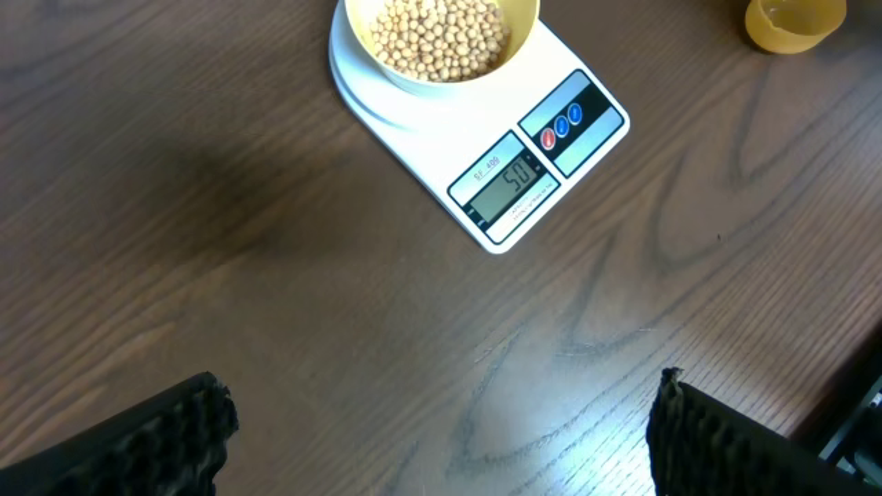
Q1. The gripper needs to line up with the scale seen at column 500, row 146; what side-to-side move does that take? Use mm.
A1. Roughly 41 mm to the right for the scale.

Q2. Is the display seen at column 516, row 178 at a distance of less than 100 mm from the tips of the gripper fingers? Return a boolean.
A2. false

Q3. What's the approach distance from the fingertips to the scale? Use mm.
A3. Roughly 255 mm ahead of the tips.

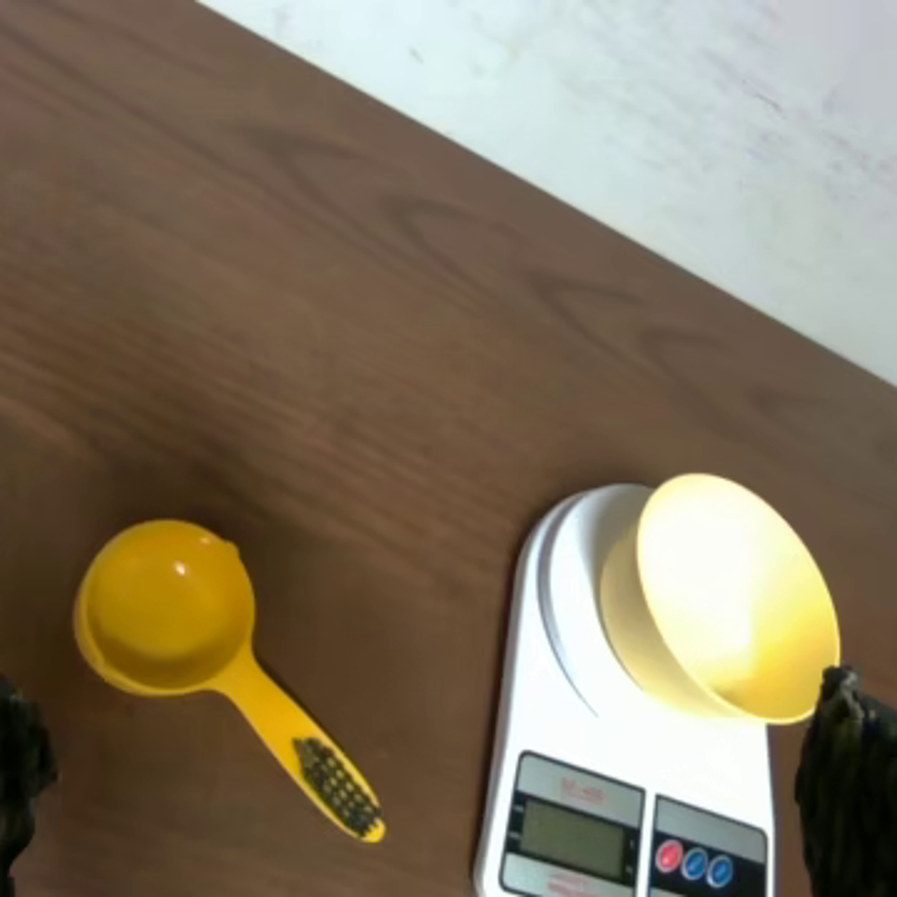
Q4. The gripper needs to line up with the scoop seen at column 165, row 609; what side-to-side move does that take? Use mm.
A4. Roughly 102 mm to the left for the scoop seen at column 165, row 609.

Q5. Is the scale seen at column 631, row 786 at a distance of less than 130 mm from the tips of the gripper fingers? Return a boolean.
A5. false

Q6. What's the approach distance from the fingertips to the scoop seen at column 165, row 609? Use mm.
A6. Roughly 184 mm ahead of the tips.

